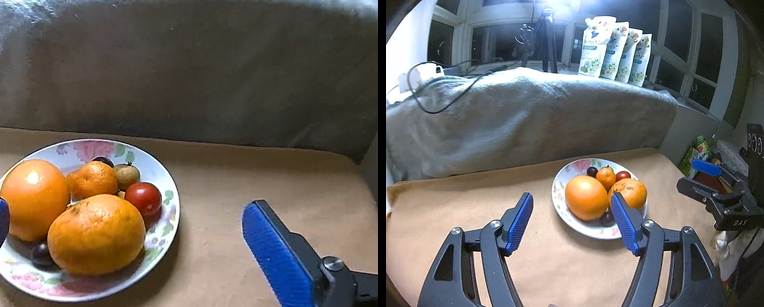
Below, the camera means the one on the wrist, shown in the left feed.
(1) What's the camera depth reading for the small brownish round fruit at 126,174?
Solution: Roughly 26.1 centimetres.
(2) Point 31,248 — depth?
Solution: Roughly 21.5 centimetres.
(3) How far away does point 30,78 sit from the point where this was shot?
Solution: Roughly 26.8 centimetres.
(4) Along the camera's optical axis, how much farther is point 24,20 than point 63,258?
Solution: Roughly 5.3 centimetres.
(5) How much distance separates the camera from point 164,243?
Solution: Roughly 21.7 centimetres.
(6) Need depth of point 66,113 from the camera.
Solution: Roughly 30.1 centimetres.
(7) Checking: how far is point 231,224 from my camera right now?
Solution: Roughly 26.5 centimetres.
